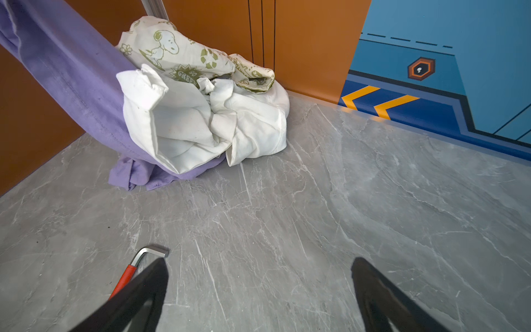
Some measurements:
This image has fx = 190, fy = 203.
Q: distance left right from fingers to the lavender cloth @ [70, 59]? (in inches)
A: 9.0 in to the left
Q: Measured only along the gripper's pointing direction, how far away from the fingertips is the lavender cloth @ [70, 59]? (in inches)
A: 7.8 in
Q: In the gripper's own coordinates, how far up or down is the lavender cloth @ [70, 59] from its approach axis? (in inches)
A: 3.5 in up
